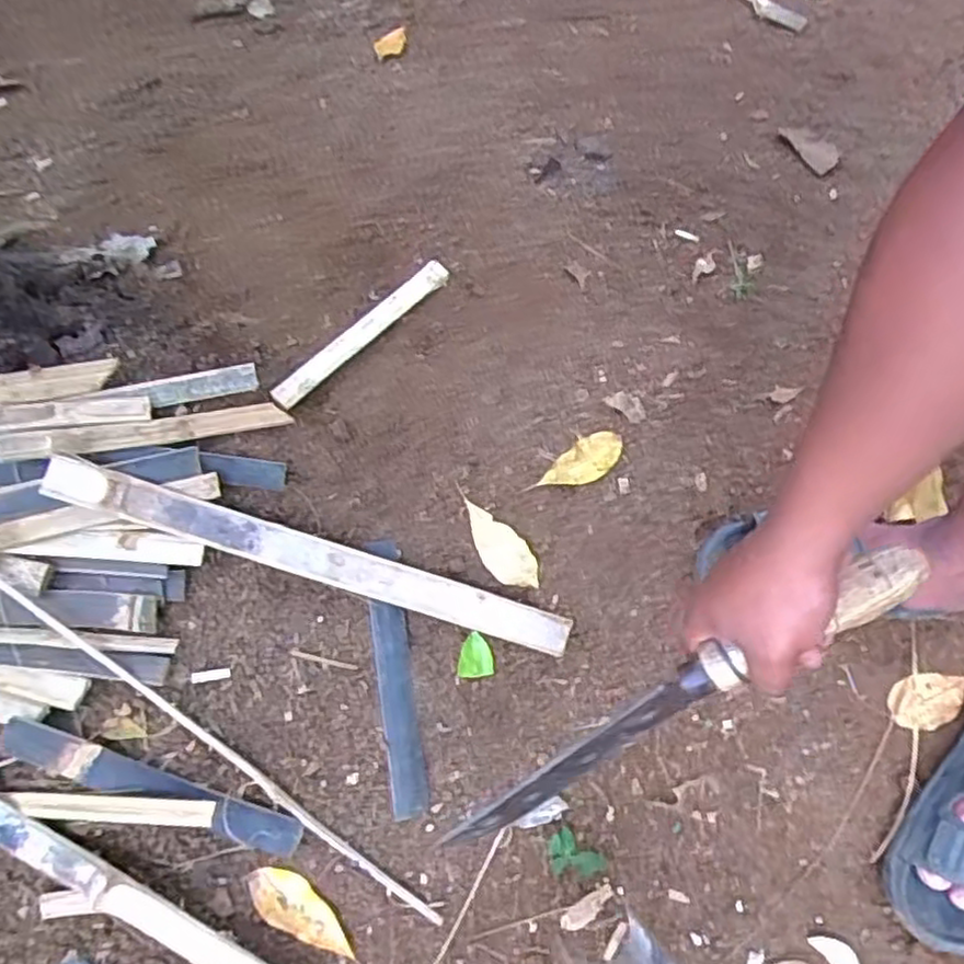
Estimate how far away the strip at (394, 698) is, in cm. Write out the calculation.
Edge pixels: (379, 542), (413, 818)
Actual span ≈ 25.4 cm
Span in the image = √((413 - 379)² + (818 - 542)²) = 278 px
Focal length ≈ 770 px
Distance from the camera = focal length × actual span / span in the image = 770 × 25.4 / 278 = 70.4 cm
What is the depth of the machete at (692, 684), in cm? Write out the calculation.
Edge pixels: (440, 842), (927, 566)
Actual span ≈ 36.5 cm
Span in the image = √((927 - 440)² + (842 - 566)²) = 560 px
Distance from the camera = focal length × actual span / span in the image = 770 × 36.5 / 560 = 50.2 cm
